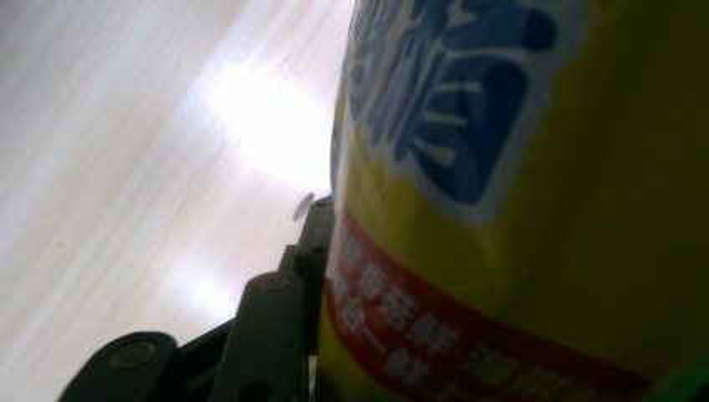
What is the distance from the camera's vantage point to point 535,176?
4.6 centimetres

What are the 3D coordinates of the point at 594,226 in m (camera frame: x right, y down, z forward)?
(0.030, 0.003, 0.045)

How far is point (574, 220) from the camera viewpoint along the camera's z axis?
0.045 m

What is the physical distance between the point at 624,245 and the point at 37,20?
0.653 ft

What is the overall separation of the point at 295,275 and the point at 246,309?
15 mm

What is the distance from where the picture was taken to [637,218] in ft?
0.144

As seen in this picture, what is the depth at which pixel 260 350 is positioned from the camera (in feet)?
0.212

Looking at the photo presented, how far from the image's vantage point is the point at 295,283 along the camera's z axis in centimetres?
8.4

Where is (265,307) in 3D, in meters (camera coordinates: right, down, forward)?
(-0.019, 0.022, 0.076)

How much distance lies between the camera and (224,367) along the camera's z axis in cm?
6.1

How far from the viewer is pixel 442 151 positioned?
0.050m

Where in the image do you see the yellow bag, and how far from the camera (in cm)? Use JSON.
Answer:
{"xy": [535, 210], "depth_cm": 4.6}

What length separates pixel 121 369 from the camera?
61 mm

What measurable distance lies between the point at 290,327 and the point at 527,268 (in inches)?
1.77
